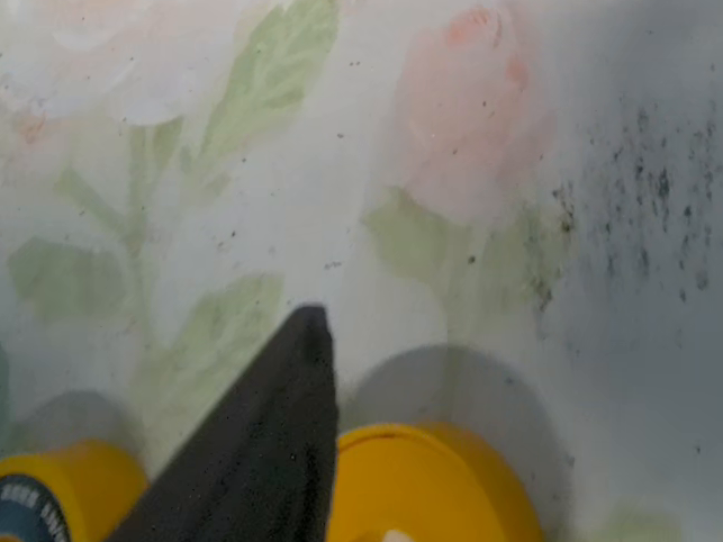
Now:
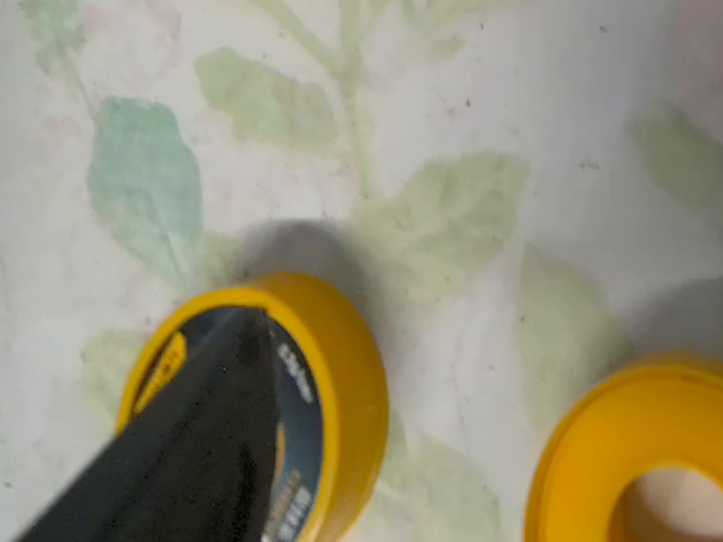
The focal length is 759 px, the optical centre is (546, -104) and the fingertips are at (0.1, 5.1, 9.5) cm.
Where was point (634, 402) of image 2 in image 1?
[344, 472]
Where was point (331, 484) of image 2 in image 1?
out of view
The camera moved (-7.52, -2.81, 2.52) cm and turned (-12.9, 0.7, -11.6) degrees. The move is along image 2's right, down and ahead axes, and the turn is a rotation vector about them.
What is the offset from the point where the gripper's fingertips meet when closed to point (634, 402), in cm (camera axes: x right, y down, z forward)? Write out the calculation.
Same point in image 1: (344, 472)
Lens distortion: small
With the camera's turn undone = (344, 472) rotated by (12.9, -0.7, 11.6) degrees = (276, 197)
Parallax in x = 276 - 634 = -358 px
Pixels from centre = 276 - 546 = -270 px
Depth = (focal length * move right - pixels from centre * move ahead) / parallax = (759 * (-7.52) - (-270) * 2.52) / (-358) = (-5707.68 - (-680.4)) / (-358) = -5027.28 / (-358) = 14.0 cm
Right of the camera: about 1.6 cm
Down from the camera: about 8.6 cm
Offset = (right, down, depth) - fingertips = (1.6, 8.6, 14.0) - (0.1, 5.1, 9.5) = (1.5, 3.5, 4.5) cm
Between the fingers? no
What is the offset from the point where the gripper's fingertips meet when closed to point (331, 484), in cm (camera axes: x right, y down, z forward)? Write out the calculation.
Same point in image 1: out of view, so can't triangulate
Depth: about 14.8 cm
Right of the camera: about -4.2 cm
Down from the camera: about 10.7 cm
Offset = (right, down, depth) - fingertips = (-4.2, 10.7, 14.8) - (0.1, 5.1, 9.5) = (-4.3, 5.6, 5.3) cm
Between the fingers? no
